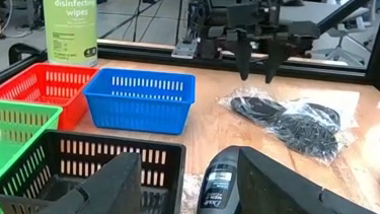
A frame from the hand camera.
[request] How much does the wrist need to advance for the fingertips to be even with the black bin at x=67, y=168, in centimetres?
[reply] Approximately 22.4 cm
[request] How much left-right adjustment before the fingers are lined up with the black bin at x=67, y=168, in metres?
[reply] Left 0.113 m
